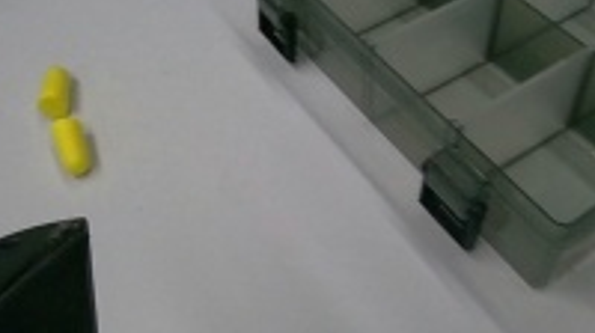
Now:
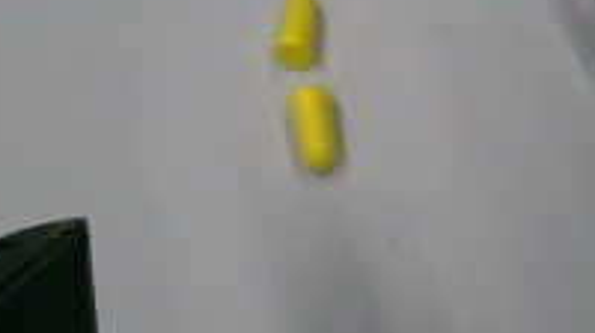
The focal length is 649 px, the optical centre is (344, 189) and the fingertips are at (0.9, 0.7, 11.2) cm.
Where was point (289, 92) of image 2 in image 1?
[51, 129]
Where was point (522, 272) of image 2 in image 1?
[234, 206]
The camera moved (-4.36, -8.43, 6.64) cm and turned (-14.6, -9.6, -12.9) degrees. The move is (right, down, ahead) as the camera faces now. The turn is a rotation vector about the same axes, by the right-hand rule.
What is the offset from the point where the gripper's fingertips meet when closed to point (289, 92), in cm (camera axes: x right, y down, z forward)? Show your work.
Match in image 1: (51, 129)
Lens distortion: small
With the camera's turn undone = (51, 129) rotated by (14.6, 9.6, 12.9) degrees = (197, -90)
Shift in y = -90 - 92 = -182 px
Pixels from centre = -90 - 189 = -279 px
Depth = (focal length × move down - pixels from centre × move ahead) / shift = (649 × (-8.43) - (-279) × 6.64) / (-182) = (-5471.07 - (-1852.56)) / (-182) = -3618.51 / (-182) = 19.9 cm
Right of the camera = (x - centre x) × depth / focal length = (289 - 344) × 19.9 / 649 = -1.7 cm
Down from the camera = (y - centre y) × depth / focal length = (92 - 189) × 19.9 / 649 = -3.0 cm
Offset = (right, down, depth) - fingertips = (-1.7, -3.0, 19.9) - (0.9, 0.7, 11.2) = (-2.6, -3.7, 8.7) cm
If I closed now, would that point be between the fingertips? no
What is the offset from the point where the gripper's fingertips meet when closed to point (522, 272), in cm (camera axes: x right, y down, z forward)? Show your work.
Match in image 1: (234, 206)
Lens distortion: small
With the camera's turn undone = (234, 206) rotated by (14.6, 9.6, 12.9) degrees = (360, 27)
Shift in y = 27 - 272 = -245 px
Pixels from centre = 27 - 189 = -162 px
Depth = (focal length × move down - pixels from centre × move ahead) / shift = (649 × (-8.43) - (-162) × 6.64) / (-245) = (-5471.07 - (-1075.68)) / (-245) = -4395.39 / (-245) = 17.9 cm
Right of the camera = (x - centre x) × depth / focal length = (522 - 344) × 17.9 / 649 = 4.9 cm
Down from the camera = (y - centre y) × depth / focal length = (272 - 189) × 17.9 / 649 = 2.3 cm
Offset = (right, down, depth) - fingertips = (4.9, 2.3, 17.9) - (0.9, 0.7, 11.2) = (4.0, 1.6, 6.7) cm
If I closed now, would that point be between the fingertips? no
